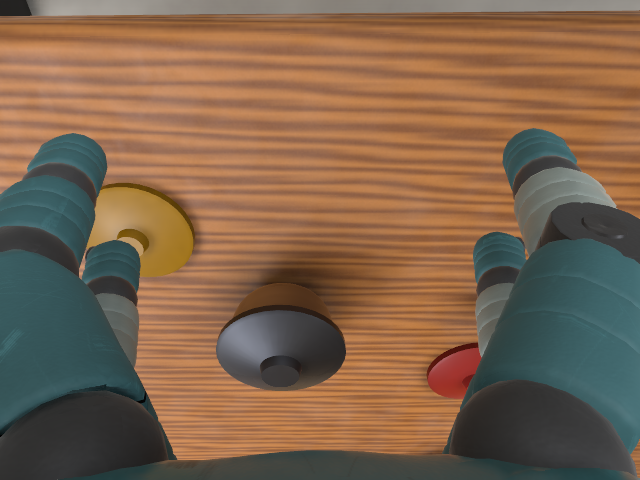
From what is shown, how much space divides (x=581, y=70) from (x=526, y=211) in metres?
0.255

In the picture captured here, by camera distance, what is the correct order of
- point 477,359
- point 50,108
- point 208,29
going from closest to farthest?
point 208,29, point 50,108, point 477,359

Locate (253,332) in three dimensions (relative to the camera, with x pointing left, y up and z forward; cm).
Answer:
(5.4, -7.5, 32.1)

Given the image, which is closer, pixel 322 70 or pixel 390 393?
pixel 322 70

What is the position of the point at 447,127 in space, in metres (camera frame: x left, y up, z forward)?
(-0.095, 0.084, 0.296)

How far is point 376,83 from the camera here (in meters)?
0.275

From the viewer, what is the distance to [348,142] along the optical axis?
0.986 ft

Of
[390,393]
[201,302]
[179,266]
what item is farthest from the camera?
[390,393]

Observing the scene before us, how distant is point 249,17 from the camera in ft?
0.869

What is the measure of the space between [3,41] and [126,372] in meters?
0.305

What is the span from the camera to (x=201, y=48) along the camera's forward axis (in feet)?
0.846

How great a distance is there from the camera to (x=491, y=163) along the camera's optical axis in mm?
315

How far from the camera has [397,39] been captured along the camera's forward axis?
0.259 metres

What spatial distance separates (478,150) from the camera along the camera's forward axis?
308mm

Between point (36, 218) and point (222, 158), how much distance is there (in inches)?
9.37

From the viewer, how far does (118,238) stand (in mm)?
321

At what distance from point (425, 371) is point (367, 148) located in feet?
1.011

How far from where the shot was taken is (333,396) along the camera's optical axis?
51.2cm

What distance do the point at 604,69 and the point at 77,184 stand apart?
32.9 cm

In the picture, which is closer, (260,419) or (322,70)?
(322,70)

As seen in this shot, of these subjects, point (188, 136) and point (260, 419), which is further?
point (260, 419)

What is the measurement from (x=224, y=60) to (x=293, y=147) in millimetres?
76

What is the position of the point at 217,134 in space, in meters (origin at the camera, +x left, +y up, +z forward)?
(0.076, 0.078, 0.294)
